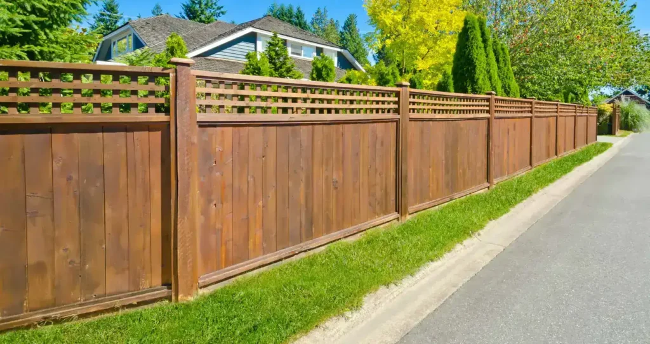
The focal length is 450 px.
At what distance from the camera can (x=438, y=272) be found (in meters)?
4.64

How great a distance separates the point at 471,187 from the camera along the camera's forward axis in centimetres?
811

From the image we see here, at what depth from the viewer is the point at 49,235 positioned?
3039mm

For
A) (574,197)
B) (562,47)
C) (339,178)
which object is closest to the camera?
(339,178)

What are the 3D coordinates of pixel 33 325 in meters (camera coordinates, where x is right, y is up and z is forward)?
(-1.96, -1.03, 3.03)

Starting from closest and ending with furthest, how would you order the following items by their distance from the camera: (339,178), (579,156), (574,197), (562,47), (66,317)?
(66,317)
(339,178)
(574,197)
(579,156)
(562,47)

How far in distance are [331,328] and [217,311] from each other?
0.87 m

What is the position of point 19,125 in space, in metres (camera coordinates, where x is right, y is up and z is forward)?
(-1.95, 0.30, 2.88)

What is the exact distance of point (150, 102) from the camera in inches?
133

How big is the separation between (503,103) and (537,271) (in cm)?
551

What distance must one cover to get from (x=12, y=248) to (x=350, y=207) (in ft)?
11.0

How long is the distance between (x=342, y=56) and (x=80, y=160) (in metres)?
26.0

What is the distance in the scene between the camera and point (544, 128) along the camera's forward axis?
1252 centimetres

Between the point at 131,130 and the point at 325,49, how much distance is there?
23170 millimetres

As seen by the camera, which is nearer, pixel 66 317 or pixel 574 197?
pixel 66 317

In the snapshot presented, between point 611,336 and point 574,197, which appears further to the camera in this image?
point 574,197

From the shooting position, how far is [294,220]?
15.0ft

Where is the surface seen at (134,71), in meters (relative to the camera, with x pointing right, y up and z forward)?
(-1.42, 0.75, 3.36)

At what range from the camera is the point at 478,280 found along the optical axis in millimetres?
4422

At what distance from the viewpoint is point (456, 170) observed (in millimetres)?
7520

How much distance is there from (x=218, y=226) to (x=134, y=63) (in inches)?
117

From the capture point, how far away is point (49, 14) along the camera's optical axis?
17.6ft

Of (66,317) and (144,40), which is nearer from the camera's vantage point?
(66,317)
